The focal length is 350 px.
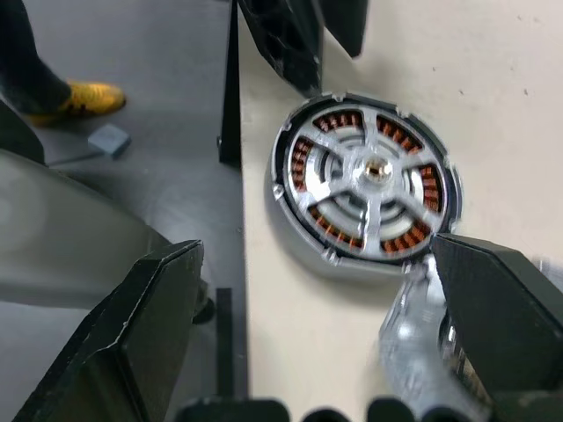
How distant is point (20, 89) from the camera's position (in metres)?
0.75

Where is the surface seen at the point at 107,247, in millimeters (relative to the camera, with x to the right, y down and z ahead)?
(-128, 27, 257)

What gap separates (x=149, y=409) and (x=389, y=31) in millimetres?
256

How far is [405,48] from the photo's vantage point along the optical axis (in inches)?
9.16

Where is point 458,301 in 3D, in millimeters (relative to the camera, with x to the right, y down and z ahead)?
(46, 23, 88)

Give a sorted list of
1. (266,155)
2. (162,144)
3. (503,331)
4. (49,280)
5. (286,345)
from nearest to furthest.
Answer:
1. (503,331)
2. (286,345)
3. (266,155)
4. (49,280)
5. (162,144)

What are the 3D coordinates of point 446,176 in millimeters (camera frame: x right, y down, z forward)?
(81, -17, 167)

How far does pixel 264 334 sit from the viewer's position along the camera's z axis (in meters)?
0.15

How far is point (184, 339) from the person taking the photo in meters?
0.09

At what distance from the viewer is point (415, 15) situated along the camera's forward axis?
24.8cm

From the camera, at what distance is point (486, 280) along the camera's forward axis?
0.252 feet

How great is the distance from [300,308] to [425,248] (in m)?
0.06

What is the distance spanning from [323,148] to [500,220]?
11.3cm

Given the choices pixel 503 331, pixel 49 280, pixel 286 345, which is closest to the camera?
pixel 503 331

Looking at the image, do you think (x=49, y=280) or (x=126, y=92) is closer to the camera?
(x=49, y=280)

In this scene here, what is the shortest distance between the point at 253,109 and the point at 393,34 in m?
0.12

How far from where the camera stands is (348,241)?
151 mm

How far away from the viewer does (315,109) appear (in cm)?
17.1

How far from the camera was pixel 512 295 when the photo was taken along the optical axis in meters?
0.07

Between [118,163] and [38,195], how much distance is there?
710 millimetres

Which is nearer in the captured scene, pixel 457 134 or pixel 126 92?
pixel 457 134

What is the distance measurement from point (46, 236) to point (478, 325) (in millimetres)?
236

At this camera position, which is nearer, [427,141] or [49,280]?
[427,141]
